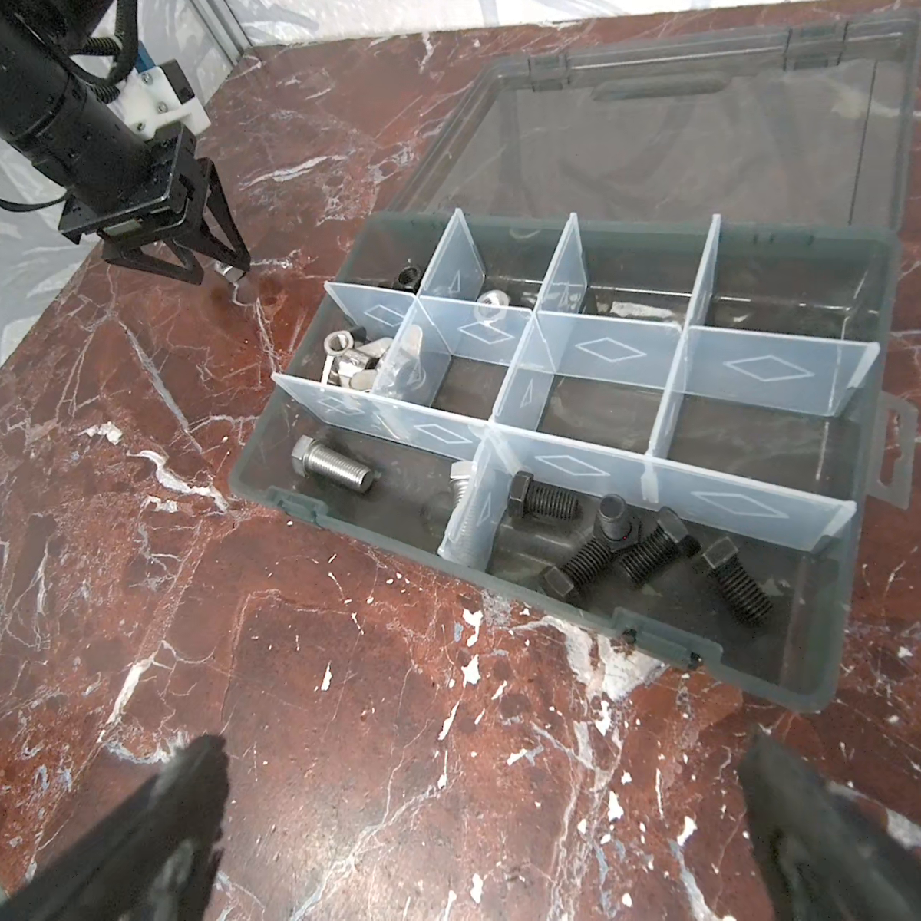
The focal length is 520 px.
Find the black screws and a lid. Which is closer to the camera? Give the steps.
Black screws: pixel (645, 551), depth ≈ 24.1 cm
Lid: pixel (678, 136), depth ≈ 35.6 cm
Comparison: 24.1 < 35.6
Closer to the camera: black screws
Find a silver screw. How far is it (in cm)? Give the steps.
Position in the image: (330, 467)
Edge pixels: (292, 449), (370, 488)
Apparent size = √((370 - 292)² + (488 - 449)²) = 87 px
Physical size ≈ 5.6 cm
Distance from the camera = focal length · physical size / apparent size = 520 · 5.6 / 87 = 33.5 cm
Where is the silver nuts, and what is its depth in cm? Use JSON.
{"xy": [351, 360], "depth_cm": 32.1}
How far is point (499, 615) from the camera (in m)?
0.266
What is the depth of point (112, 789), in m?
0.297
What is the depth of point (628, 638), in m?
0.204
